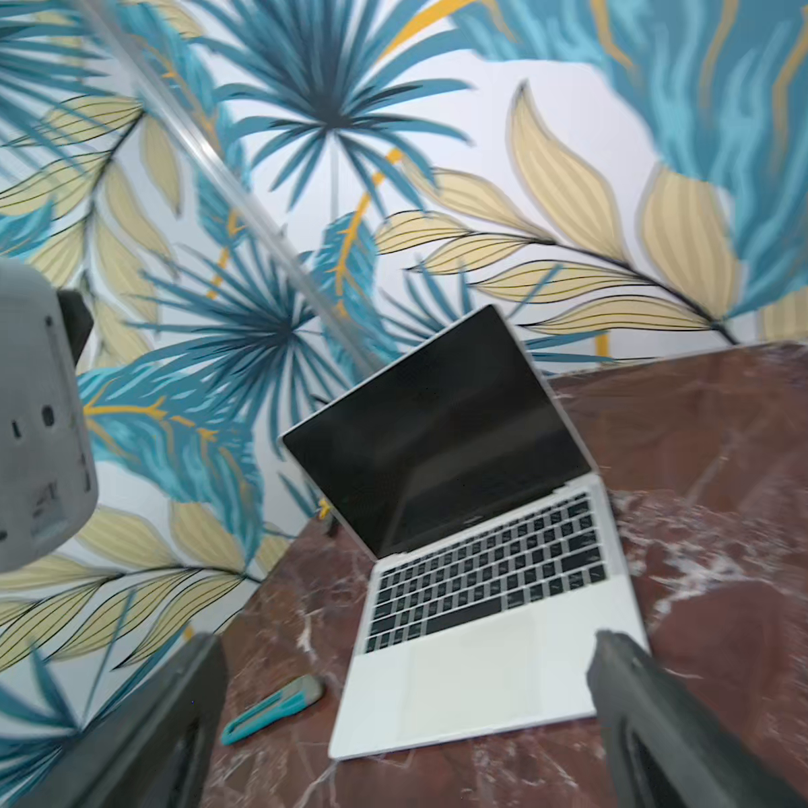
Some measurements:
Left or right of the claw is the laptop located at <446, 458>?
Right.
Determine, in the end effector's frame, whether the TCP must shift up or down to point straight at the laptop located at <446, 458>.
Down.
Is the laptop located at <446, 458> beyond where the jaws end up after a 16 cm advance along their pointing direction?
Yes.
